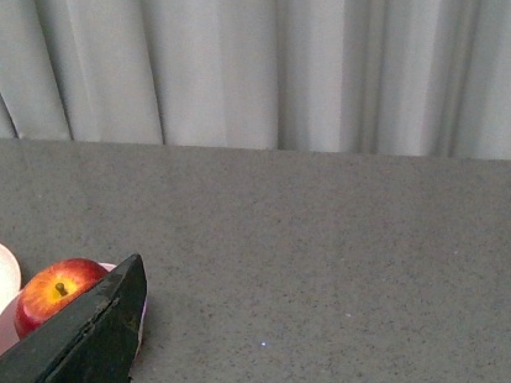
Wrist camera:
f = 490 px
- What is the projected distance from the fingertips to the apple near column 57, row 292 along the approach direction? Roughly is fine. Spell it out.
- Nineteen centimetres.
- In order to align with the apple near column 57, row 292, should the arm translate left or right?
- Left.
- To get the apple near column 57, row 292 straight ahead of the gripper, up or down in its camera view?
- Down.
